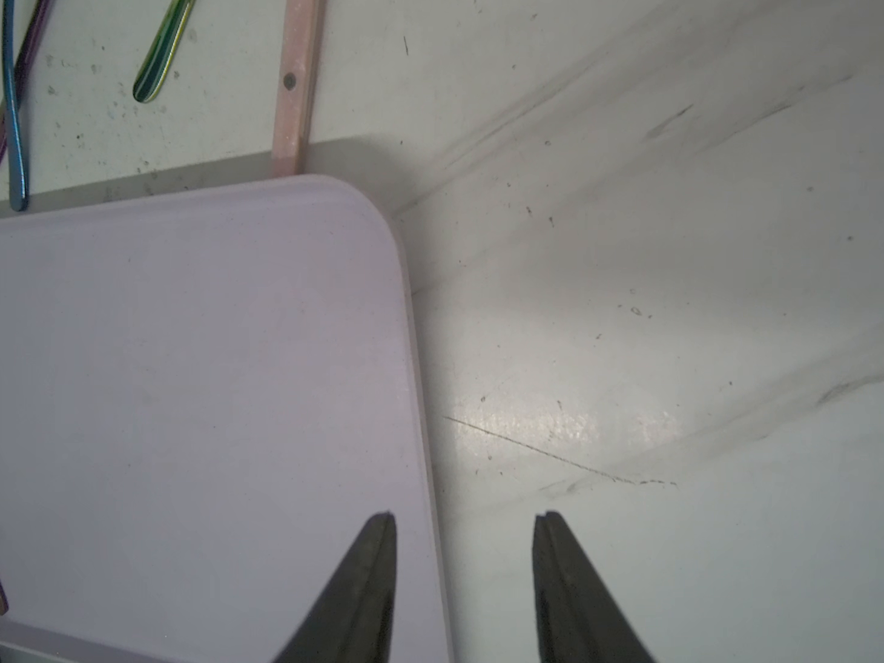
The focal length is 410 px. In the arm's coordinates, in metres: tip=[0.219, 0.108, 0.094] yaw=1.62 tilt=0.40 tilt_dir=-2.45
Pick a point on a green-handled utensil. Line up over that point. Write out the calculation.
Green-handled utensil: at (171, 34)
Going straight down, the gripper lands at: (519, 402)
Error right in the picture ≈ -0.158 m
Error up in the picture ≈ 0.147 m
Picture right, in the arm's axes = (cos(yaw), sin(yaw)) = (cos(1.62), sin(1.62)) = (-0.049, 0.999)
Picture up, in the arm's axes = (-sin(yaw), cos(yaw)) = (-0.999, -0.049)
Move = error right × picture right + error up × picture up = -0.158 × (-0.049, 0.999) + 0.147 × (-0.999, -0.049) = (-0.139, -0.165) m
New position = tip + move = (0.219, 0.108) + (-0.139, -0.165) = (0.080, -0.057) m
Length of the move = √((-0.139)² + (-0.165)²) = 0.216 m
Lined up already (within 0.02 m)? 0.216 ≥ 0.02, so no
